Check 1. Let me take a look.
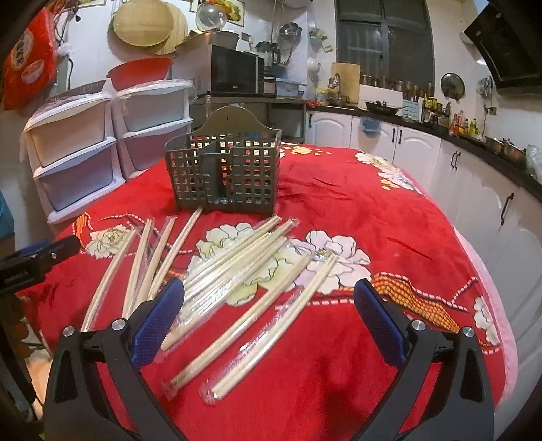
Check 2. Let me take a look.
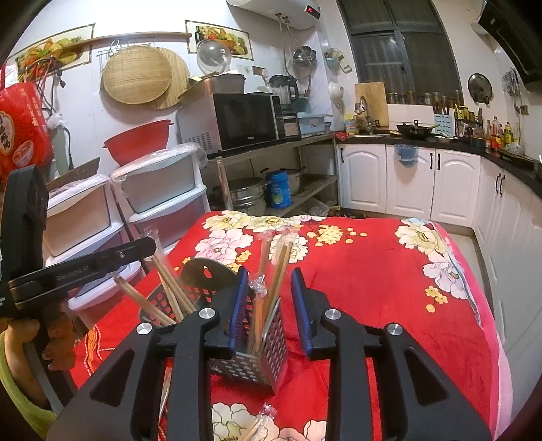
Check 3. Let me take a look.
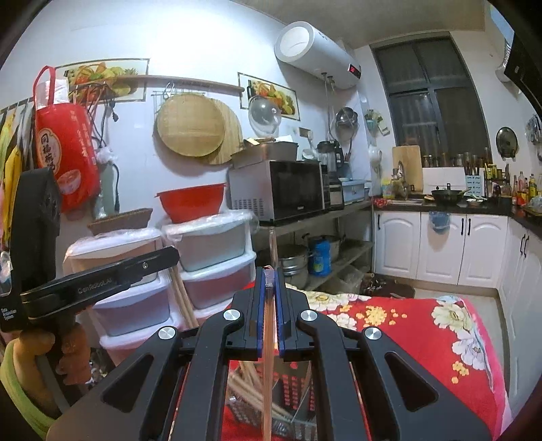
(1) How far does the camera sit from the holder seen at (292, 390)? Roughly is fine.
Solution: 25 cm
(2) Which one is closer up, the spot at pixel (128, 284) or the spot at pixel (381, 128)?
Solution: the spot at pixel (128, 284)
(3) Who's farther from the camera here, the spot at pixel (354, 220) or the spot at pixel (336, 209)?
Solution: the spot at pixel (354, 220)
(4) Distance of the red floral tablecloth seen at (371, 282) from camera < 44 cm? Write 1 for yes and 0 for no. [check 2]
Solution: 1
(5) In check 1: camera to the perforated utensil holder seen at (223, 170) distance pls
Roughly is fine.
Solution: 30 cm
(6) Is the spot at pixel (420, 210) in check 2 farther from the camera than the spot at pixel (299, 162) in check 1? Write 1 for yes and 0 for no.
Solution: 1
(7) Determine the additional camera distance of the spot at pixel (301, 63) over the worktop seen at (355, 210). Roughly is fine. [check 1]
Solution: 134 cm
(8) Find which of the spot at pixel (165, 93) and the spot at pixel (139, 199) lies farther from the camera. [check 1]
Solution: the spot at pixel (165, 93)
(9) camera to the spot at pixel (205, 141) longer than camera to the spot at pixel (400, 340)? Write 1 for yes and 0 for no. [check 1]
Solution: 1
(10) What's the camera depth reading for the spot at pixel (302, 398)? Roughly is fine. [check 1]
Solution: 11 cm
